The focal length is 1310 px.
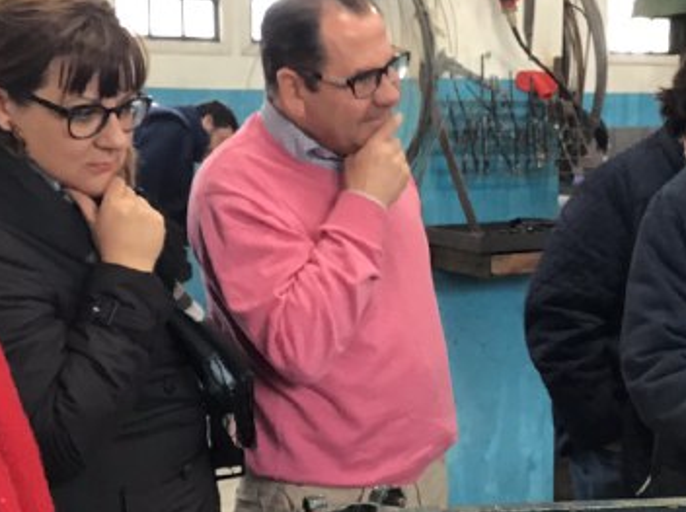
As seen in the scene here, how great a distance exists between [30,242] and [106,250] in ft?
0.24

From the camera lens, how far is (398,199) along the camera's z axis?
1.66 metres

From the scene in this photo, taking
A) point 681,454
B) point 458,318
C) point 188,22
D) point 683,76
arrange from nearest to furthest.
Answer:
point 681,454
point 683,76
point 458,318
point 188,22

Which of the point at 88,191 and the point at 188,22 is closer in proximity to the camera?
the point at 88,191

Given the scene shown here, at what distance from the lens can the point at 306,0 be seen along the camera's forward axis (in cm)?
160

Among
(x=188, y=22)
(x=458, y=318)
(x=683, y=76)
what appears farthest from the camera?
(x=188, y=22)

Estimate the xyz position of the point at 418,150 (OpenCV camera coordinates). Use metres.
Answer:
(0.19, -0.26, 3.28)

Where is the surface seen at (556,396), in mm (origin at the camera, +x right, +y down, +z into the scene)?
(332, 218, 2012)

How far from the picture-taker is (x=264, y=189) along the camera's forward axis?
61.8 inches

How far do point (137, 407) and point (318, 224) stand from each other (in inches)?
14.5

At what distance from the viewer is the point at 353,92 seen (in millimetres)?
1581

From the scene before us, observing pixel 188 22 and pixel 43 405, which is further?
pixel 188 22

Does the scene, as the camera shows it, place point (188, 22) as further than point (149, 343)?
Yes

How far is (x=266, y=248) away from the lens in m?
1.52

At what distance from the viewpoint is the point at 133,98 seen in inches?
53.1

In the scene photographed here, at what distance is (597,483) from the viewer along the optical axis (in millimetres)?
2024

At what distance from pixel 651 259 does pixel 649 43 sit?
7.73 m

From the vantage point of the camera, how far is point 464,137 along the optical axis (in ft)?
10.8

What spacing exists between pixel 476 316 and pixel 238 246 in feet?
6.07

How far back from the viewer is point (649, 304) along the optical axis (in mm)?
1377

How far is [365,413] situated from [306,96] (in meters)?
0.40

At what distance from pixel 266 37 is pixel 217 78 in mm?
5470

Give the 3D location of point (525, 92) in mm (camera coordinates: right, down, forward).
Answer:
(468, -419, 3349)
